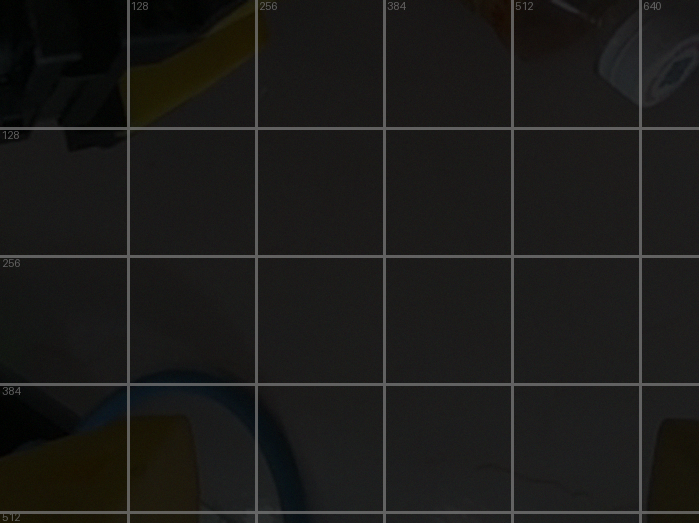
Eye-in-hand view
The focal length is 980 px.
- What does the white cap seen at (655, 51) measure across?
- About 3.0 centimetres, judging by the image.
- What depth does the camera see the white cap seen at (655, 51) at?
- It's about 28.3 centimetres away.
